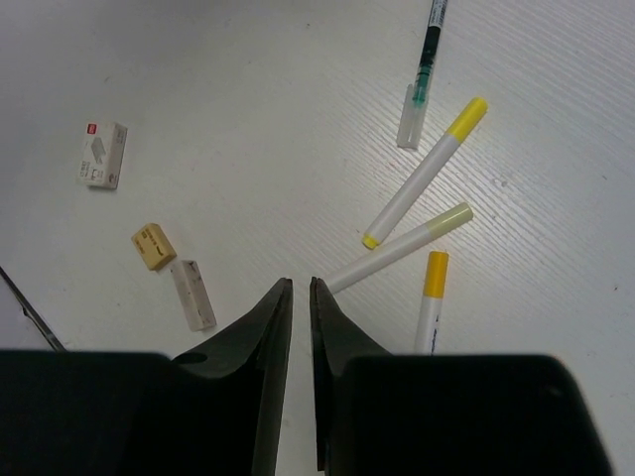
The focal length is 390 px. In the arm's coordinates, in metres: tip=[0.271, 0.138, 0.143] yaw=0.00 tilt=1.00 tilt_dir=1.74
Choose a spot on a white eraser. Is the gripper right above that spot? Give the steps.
White eraser: at (190, 288)
Going straight down, the gripper lands at: (356, 284)
Error right in the image ≈ -0.122 m
Error up in the image ≈ -0.004 m
Image right, in the arm's axes = (cos(yaw), sin(yaw)) = (cos(0.00), sin(0.00)) = (1.000, 0.000)
Image up, in the arm's axes = (-sin(yaw), cos(yaw)) = (0.000, 1.000)
Move = error right × image right + error up × image up = -0.122 × (1.000, 0.000) + (-0.004) × (0.000, 1.000) = (-0.122, -0.004) m
New position = tip + move = (0.271, 0.138) + (-0.122, -0.004) = (0.149, 0.134) m
Length of the move = √((-0.122)² + (-0.004)²) = 0.122 m
Lined up (within 0.02 m)? 0.122 ≥ 0.02, so no
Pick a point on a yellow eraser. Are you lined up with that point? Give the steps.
Yellow eraser: at (151, 242)
Going straight down, the gripper lands at: (356, 284)
Error right in the image ≈ -0.162 m
Error up in the image ≈ 0.031 m
Image right, in the arm's axes = (cos(yaw), sin(yaw)) = (cos(0.00), sin(0.00)) = (1.000, 0.000)
Image up, in the arm's axes = (-sin(yaw), cos(yaw)) = (0.000, 1.000)
Move = error right × image right + error up × image up = -0.162 × (1.000, 0.000) + 0.031 × (0.000, 1.000) = (-0.162, 0.031) m
New position = tip + move = (0.271, 0.138) + (-0.162, 0.031) = (0.109, 0.169) m
Length of the move = √((-0.162)² + 0.031²) = 0.165 m
Lined up (within 0.02 m)? 0.165 ≥ 0.02, so no
